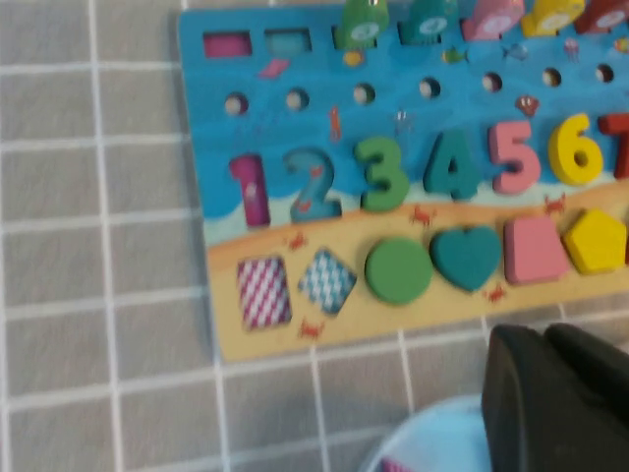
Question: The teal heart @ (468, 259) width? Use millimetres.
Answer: 36 mm

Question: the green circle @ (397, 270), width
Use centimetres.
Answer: 3.5 cm

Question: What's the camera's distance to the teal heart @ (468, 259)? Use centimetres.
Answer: 31.3 cm

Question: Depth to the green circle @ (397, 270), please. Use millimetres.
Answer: 305 mm

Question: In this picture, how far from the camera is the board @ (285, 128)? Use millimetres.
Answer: 316 mm

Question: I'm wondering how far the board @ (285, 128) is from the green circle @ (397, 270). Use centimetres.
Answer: 9.5 cm

